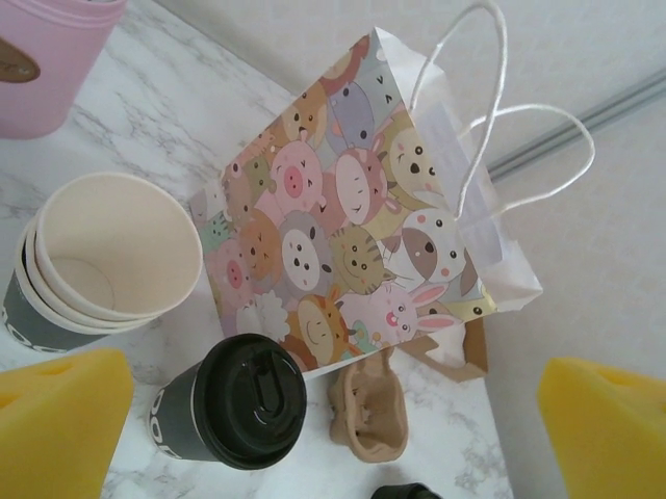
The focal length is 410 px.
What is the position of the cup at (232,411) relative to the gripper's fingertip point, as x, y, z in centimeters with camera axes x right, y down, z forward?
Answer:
(-6.2, 7.1, 15.4)
